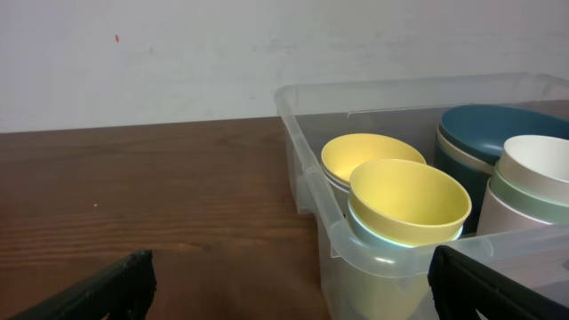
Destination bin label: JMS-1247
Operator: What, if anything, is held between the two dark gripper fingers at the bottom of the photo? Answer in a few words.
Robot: Nothing is held
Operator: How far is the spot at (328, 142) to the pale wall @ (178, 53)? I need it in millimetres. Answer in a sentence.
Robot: Measured point to point, the spot at (328, 142) and the pale wall @ (178, 53) are 358 millimetres apart.
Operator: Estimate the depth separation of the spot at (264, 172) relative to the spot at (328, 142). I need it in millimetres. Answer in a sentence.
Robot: Compared with the spot at (328, 142), the spot at (264, 172) is farther from the lens by 79 millimetres.
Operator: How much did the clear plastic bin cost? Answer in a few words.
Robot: Can't tell from the photo
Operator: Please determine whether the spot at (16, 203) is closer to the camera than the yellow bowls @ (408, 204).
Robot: No.
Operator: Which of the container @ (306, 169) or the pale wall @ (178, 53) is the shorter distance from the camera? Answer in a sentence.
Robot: In the depth comparison of the container @ (306, 169) and the pale wall @ (178, 53), the closer one is the container.
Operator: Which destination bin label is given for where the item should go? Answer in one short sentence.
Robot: The destination bin label is JMS-1247.
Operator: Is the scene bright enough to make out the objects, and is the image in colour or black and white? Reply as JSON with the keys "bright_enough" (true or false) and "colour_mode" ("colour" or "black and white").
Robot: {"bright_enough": true, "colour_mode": "colour"}
